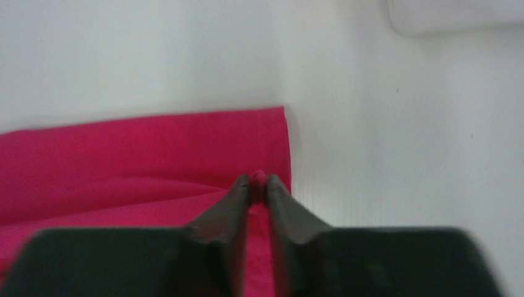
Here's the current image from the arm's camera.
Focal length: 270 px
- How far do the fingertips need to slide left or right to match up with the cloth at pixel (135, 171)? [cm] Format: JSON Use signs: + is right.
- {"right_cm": -9.4}
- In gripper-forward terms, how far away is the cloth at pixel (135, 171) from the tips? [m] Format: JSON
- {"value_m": 0.033}
